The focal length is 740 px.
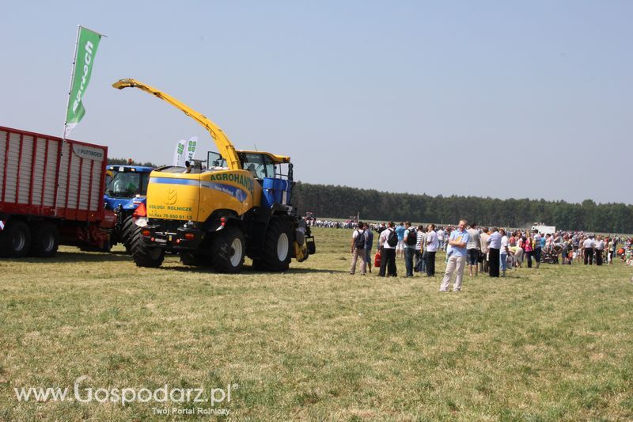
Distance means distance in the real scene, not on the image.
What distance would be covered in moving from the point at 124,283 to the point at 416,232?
1198cm

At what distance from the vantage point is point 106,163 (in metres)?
23.2

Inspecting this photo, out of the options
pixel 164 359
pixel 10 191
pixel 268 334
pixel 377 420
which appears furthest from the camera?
pixel 10 191

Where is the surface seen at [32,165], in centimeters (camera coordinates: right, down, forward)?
(-782, -127, 2031)

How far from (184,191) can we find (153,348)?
973 centimetres

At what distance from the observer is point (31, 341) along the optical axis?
27.2 ft

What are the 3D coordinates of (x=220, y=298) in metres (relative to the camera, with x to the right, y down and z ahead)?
(-1.73, 1.57, 13.27)

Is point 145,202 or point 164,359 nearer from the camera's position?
point 164,359

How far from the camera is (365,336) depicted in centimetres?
997

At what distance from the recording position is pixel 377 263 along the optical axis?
2361 cm

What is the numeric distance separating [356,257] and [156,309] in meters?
11.0

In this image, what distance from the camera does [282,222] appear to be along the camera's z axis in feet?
67.2

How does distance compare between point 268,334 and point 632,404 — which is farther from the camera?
point 268,334

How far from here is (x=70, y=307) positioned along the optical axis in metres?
10.9

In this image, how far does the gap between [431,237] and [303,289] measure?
7.58m

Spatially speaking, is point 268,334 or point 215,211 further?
point 215,211

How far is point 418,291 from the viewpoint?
16672 mm

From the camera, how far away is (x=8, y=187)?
773 inches

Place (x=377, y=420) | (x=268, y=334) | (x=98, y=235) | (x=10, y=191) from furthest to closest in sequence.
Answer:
1. (x=98, y=235)
2. (x=10, y=191)
3. (x=268, y=334)
4. (x=377, y=420)

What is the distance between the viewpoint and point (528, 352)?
943 centimetres

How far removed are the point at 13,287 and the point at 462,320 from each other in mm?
7880

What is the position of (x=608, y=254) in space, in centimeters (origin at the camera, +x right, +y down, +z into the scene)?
(1612, 241, 4072)

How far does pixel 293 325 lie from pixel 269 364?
264 centimetres
